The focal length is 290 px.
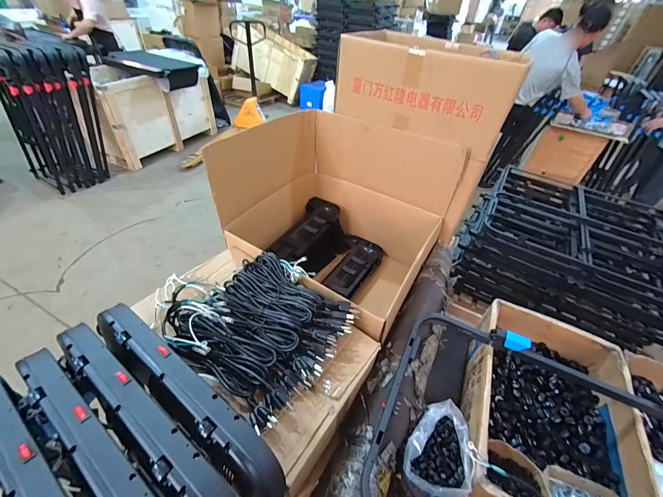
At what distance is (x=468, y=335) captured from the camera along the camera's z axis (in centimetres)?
78.3

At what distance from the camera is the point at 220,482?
1.246 ft

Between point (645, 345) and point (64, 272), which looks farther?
point (64, 272)

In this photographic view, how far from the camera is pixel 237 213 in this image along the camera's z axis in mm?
961

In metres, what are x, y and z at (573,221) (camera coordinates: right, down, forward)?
(1.530, -0.169, 1.826)

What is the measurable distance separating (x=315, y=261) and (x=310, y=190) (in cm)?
35.7

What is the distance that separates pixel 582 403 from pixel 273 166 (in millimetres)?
1194

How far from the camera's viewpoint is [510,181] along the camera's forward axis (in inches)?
97.86

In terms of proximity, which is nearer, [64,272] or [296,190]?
[296,190]

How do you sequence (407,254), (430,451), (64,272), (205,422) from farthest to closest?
(64,272) → (407,254) → (430,451) → (205,422)

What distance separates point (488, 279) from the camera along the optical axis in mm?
1848

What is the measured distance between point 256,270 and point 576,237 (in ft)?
6.525

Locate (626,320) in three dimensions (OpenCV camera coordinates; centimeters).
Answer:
(157.8, 38.7, 154.6)

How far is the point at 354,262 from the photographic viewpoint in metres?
1.193

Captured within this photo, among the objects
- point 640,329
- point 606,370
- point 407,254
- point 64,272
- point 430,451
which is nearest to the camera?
point 430,451

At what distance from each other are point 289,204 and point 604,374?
1.163 meters

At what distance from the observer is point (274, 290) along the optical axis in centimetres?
72.1

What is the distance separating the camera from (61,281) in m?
1.890

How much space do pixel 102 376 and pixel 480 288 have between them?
6.523 ft

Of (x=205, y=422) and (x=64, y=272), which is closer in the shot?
(x=205, y=422)

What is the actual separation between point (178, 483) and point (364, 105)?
1.046 meters

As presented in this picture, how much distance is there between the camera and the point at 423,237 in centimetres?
111.7

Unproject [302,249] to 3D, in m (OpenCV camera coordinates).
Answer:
(-0.105, 0.005, 1.057)
